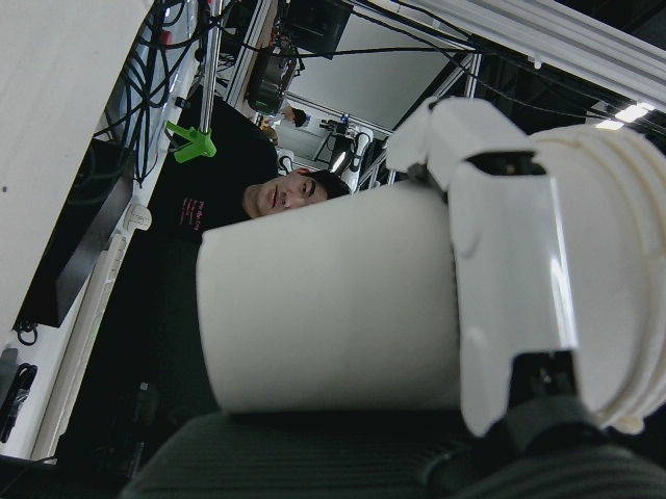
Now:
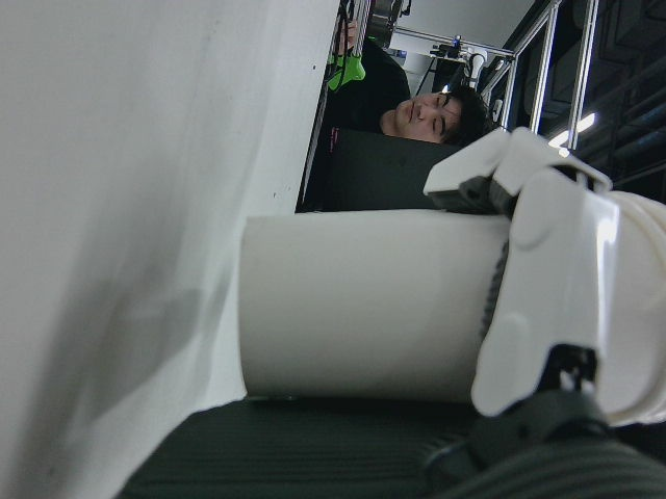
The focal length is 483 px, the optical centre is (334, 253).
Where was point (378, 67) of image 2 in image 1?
[243, 140]
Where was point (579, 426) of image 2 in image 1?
on the gripper
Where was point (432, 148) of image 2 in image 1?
hidden
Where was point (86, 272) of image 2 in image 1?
out of view
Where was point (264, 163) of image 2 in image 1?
out of view
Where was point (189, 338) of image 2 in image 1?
out of view
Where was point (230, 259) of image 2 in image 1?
out of view
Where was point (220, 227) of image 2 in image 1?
out of view
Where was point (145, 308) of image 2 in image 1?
out of view
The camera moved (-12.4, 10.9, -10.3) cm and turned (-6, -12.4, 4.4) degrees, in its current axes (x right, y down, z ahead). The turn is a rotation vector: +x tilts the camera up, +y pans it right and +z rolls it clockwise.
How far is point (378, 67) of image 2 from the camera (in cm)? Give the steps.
Same point in image 1: (243, 140)
Lens distortion: small
With the camera's turn undone = (243, 140) rotated by (6, 12.4, -4.4) degrees = (337, 91)
Parallax in x = 337 - 378 = -41 px
Pixels from centre = 337 - 334 = 3 px
Depth = (focal length × move right - pixels from centre × move ahead) / parallax = (483 × (-12.4) - 3 × (-10.3)) / (-41) = (-5989.2 - (-30.9)) / (-41) = -5958.3 / (-41) = 145.3 cm
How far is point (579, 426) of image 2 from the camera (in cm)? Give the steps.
Same point in image 1: it moves with the camera, so can't triangulate
Depth by eye ≈ 6.8 cm
